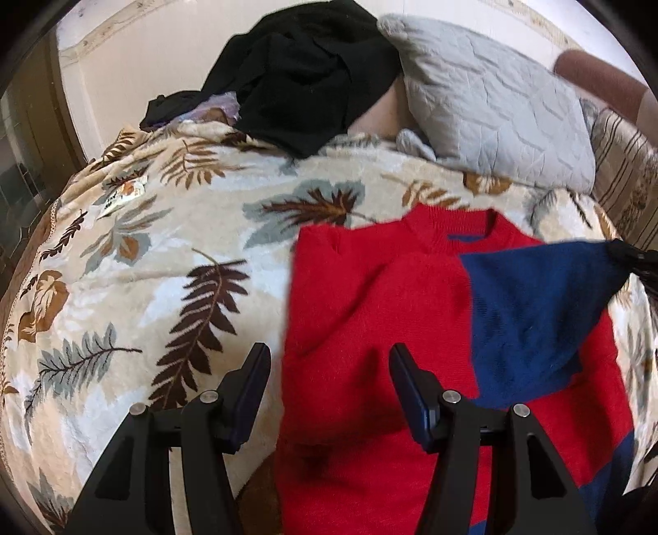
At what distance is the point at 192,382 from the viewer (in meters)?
0.158

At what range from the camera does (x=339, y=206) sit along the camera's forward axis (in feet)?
0.940

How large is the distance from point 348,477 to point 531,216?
44.1 cm

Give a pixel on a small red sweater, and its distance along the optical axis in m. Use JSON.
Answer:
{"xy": [370, 305], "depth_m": 0.164}

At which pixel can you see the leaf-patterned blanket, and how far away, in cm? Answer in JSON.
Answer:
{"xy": [165, 255], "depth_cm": 23.1}

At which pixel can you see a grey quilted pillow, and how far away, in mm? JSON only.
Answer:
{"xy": [494, 107], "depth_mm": 286}

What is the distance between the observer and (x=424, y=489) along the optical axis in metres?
0.111

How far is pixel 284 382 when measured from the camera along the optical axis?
14.4 cm

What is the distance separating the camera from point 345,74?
337 mm

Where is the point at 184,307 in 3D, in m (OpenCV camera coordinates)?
(-0.126, 0.021, 0.195)

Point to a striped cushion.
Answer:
(625, 165)

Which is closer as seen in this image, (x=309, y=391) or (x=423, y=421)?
(x=423, y=421)

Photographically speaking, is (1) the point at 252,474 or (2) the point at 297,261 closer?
(1) the point at 252,474

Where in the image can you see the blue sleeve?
(535, 305)

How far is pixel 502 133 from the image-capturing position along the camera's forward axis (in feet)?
0.961

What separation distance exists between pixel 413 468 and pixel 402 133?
443 mm

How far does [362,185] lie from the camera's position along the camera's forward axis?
31.4 cm

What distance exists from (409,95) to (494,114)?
0.517 ft

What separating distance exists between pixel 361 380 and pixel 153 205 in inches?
13.53

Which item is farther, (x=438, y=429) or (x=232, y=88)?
(x=232, y=88)

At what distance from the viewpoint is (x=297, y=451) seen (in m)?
0.127

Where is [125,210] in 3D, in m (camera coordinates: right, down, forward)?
(-0.304, -0.109, 0.278)
